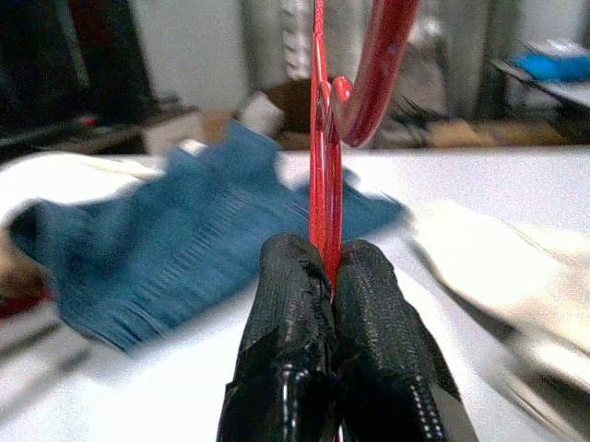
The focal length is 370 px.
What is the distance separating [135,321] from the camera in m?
0.29

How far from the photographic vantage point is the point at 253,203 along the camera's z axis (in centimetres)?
43.3

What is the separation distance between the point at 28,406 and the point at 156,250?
0.481 ft

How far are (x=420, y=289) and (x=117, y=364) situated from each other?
0.815 feet

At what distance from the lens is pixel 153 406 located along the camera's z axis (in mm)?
237

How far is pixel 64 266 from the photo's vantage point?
30.5 cm

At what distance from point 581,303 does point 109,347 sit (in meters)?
0.33

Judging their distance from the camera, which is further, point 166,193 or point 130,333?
point 166,193

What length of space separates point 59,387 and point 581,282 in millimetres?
366

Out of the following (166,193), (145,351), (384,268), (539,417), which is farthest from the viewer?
(166,193)

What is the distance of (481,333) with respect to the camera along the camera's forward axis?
0.27m

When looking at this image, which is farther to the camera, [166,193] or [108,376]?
[166,193]

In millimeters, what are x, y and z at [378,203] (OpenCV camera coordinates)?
(103, -17, 447)

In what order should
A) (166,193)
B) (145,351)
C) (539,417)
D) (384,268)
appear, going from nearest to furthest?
(384,268) → (539,417) → (145,351) → (166,193)

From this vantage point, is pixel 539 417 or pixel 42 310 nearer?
pixel 539 417

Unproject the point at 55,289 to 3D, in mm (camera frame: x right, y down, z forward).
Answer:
(-191, 58, 299)

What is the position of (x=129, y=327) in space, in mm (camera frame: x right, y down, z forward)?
(-126, 85, 287)

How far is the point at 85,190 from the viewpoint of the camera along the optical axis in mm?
432

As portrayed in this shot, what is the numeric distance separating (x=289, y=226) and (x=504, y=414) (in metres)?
0.23

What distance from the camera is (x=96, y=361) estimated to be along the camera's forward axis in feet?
0.91

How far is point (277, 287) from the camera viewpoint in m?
0.07

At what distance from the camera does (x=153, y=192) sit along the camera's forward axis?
39.3cm

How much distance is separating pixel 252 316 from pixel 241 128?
0.47 m
